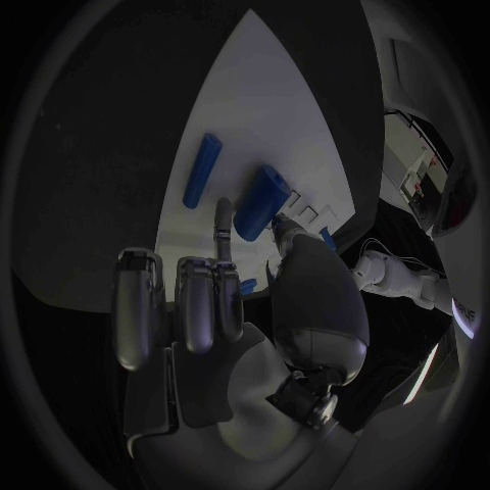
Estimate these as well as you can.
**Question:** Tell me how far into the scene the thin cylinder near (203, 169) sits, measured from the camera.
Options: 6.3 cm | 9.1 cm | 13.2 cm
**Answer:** 9.1 cm

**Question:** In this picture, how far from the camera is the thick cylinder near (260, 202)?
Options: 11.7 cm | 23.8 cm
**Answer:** 11.7 cm

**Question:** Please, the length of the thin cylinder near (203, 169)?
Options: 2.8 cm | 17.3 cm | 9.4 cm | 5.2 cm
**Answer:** 5.2 cm

